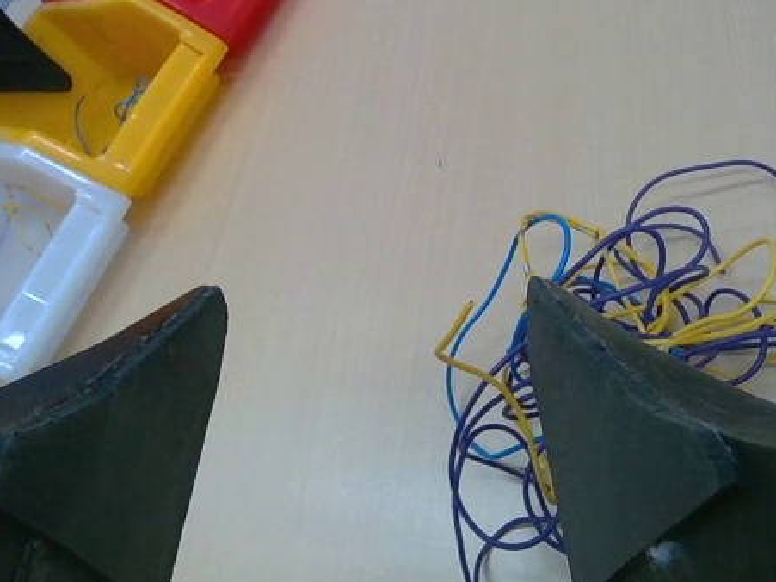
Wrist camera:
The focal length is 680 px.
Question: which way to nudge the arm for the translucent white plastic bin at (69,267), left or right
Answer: left

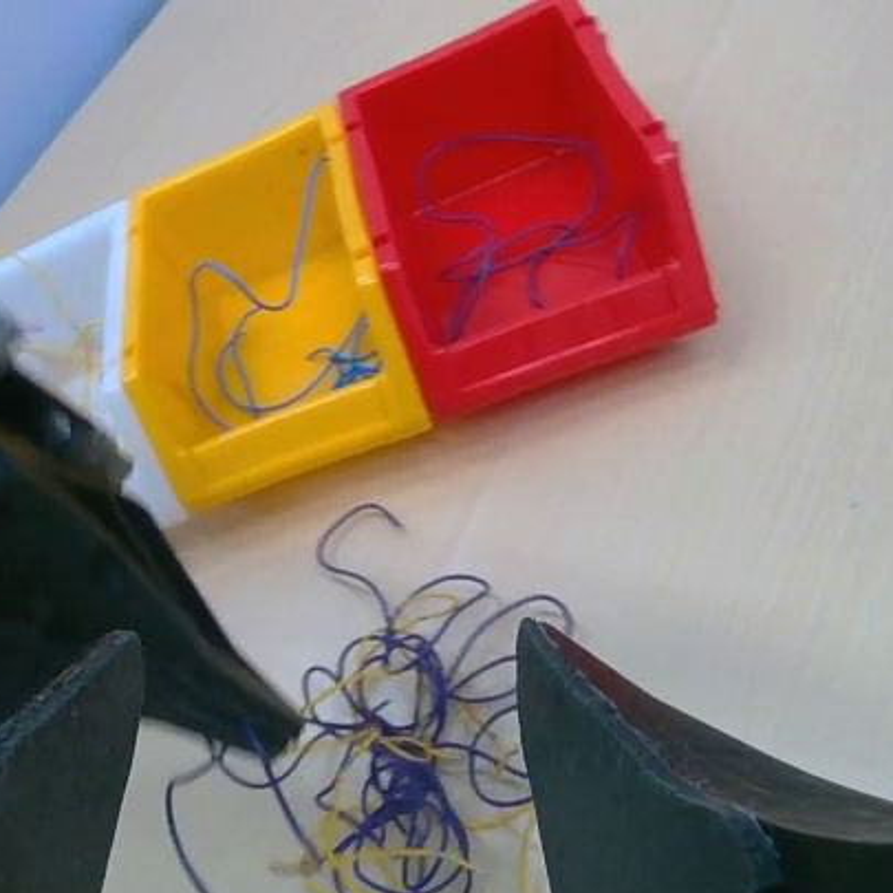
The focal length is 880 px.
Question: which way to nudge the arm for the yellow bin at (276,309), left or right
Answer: left

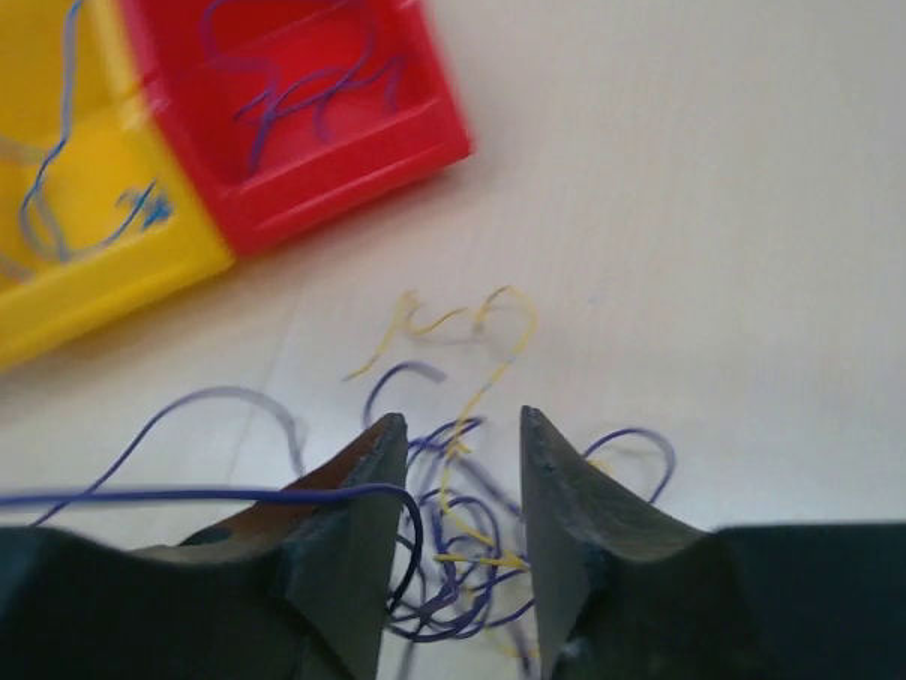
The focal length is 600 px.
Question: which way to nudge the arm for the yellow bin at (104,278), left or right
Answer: left

